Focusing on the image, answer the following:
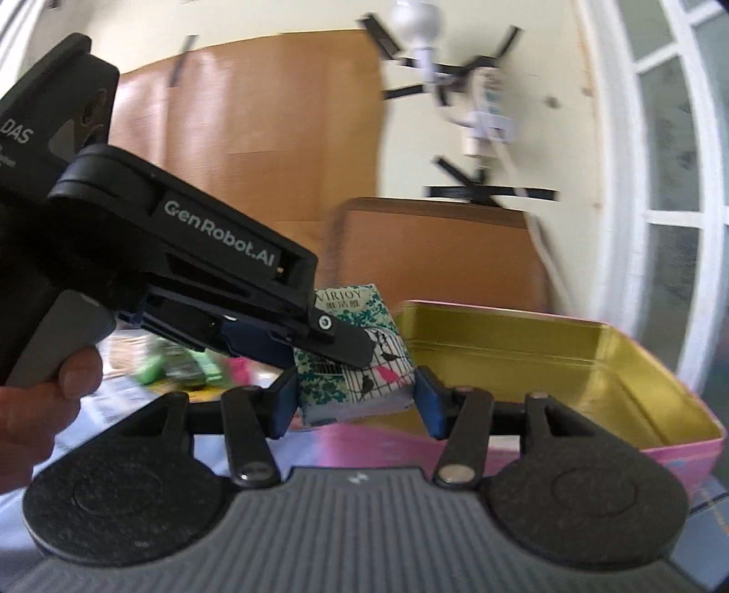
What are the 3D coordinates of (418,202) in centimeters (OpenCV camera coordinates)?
(9.7, -14.3, 52.3)

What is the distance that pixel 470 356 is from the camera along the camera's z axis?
17.79 inches

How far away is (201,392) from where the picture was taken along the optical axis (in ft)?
1.059

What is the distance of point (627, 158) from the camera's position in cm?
43.2

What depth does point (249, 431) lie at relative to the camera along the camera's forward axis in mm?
70

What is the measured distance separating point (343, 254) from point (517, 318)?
0.910 feet

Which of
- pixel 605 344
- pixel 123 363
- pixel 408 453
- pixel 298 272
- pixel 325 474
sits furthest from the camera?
pixel 605 344

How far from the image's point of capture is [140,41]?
48.8cm

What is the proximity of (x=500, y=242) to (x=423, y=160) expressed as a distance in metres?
0.183

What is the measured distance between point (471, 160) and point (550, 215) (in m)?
0.173

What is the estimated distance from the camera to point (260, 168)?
539mm

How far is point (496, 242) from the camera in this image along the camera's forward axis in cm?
50.1

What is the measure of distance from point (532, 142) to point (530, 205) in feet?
0.375

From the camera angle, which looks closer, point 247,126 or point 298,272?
point 298,272

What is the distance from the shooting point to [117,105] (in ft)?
1.684

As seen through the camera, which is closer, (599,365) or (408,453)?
(408,453)

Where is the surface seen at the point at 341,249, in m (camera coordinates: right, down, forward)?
(-0.025, -0.066, 0.525)

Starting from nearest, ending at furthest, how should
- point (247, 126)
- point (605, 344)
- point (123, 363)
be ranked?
point (123, 363) → point (605, 344) → point (247, 126)

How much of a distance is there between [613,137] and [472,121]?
0.973ft

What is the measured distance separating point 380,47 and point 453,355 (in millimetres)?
518

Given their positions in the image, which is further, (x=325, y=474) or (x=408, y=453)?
(x=408, y=453)

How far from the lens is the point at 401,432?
184 millimetres

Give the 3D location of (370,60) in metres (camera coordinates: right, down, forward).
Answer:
(0.023, -0.394, 0.480)
